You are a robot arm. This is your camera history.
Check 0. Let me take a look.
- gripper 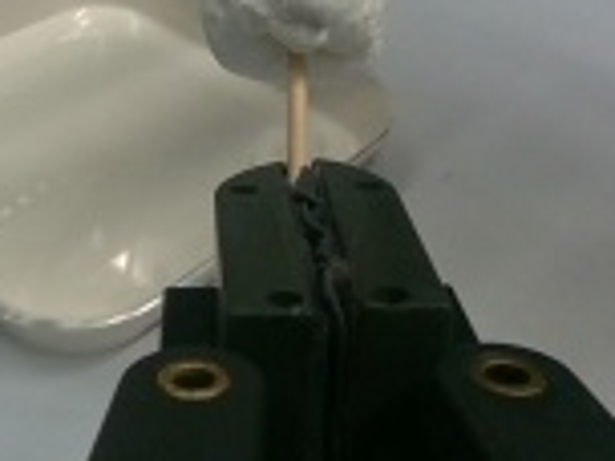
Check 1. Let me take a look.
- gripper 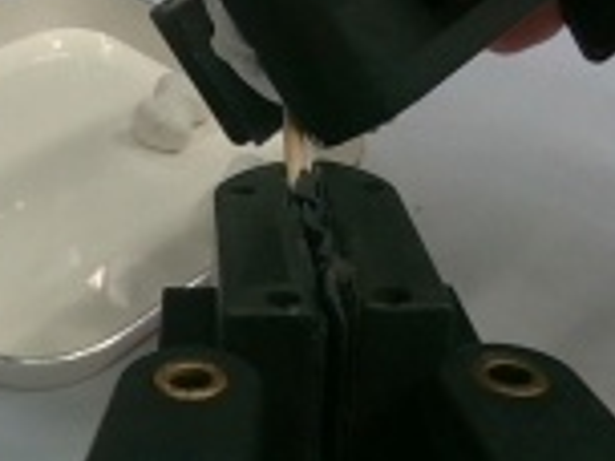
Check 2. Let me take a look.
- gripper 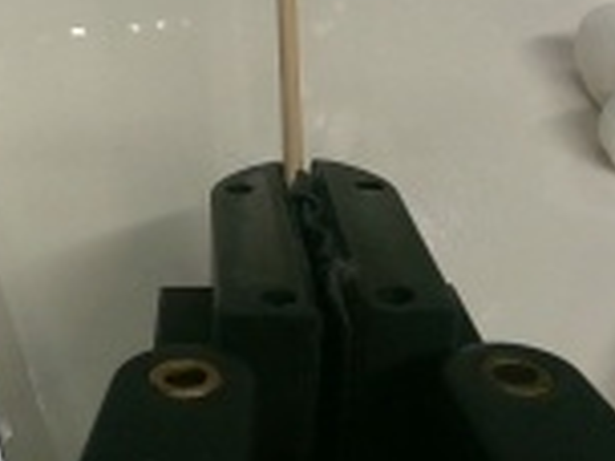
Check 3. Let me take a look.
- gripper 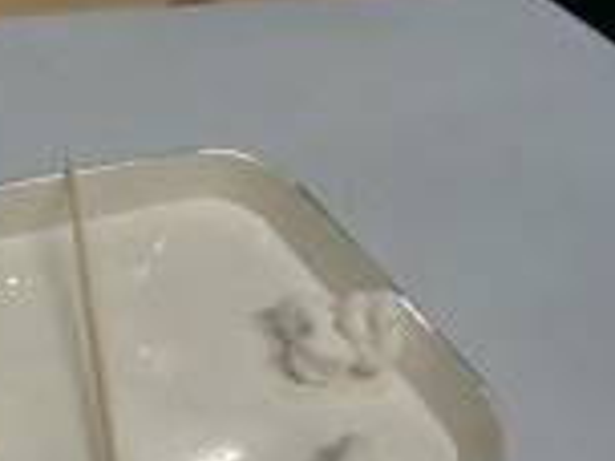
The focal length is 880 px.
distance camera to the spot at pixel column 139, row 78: 37 centimeters.
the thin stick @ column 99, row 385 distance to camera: 24 centimeters.
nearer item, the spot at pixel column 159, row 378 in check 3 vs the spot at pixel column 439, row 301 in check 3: The spot at pixel column 159, row 378 in check 3.
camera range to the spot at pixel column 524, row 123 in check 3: 45 centimeters.
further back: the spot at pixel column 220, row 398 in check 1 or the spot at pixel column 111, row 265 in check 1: The spot at pixel column 111, row 265 in check 1.
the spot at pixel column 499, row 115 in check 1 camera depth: 33 centimeters.
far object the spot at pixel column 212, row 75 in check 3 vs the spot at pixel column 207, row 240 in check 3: The spot at pixel column 212, row 75 in check 3.
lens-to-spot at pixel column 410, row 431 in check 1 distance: 8 centimeters.
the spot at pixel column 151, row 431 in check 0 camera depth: 7 centimeters.
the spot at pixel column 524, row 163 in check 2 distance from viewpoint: 15 centimeters.
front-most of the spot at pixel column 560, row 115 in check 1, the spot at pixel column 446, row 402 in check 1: The spot at pixel column 446, row 402 in check 1.
